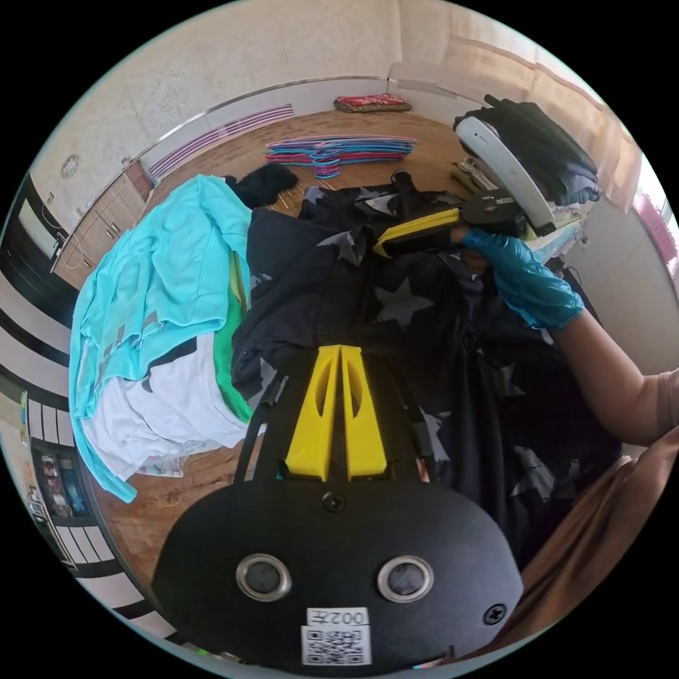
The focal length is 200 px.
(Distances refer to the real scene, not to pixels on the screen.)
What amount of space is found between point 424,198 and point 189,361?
0.52 metres

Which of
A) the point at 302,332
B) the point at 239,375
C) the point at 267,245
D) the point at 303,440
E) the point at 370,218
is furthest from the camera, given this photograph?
the point at 370,218

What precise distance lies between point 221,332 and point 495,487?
37.3cm

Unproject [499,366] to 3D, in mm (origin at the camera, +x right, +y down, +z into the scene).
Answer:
(221, 30, 231)

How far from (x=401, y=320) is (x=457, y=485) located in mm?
208

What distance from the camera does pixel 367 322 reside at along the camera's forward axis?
0.834 ft

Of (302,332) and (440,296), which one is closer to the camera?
(302,332)

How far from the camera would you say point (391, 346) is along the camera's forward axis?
0.800 ft

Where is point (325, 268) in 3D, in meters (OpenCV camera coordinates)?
(-0.024, -0.108, 0.268)

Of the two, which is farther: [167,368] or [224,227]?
[224,227]

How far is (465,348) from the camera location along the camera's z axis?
0.24 meters

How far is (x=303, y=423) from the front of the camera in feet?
0.25

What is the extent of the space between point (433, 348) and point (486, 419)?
113 mm

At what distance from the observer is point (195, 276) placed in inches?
9.69

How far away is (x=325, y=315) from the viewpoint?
239 millimetres

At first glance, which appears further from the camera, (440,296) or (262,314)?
(440,296)

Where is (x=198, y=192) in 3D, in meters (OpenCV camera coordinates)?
(-0.332, -0.351, 0.302)

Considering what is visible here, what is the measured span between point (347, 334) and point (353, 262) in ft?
0.37

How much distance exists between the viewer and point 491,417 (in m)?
0.20

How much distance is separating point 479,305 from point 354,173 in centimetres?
49.9

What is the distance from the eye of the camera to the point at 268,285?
23.5cm

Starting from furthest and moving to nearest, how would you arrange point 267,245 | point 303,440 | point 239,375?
point 267,245 > point 239,375 > point 303,440

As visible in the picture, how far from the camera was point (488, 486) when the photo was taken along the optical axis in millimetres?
150
